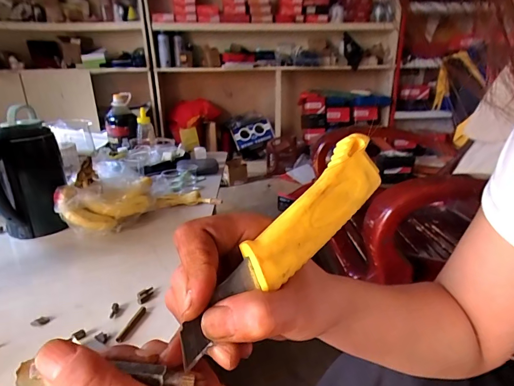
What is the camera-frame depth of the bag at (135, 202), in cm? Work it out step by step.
Edges: (54, 209), (219, 199)
True span across the line of sight ≈ 42.3 cm
Span in pixels = √((219 − 54)² + (209 − 199)²) = 165 px
Focal length ≈ 340 px
Depth = focal length × true span ÷ span in pixels = 340 × 42.3 ÷ 165 = 87.2 cm
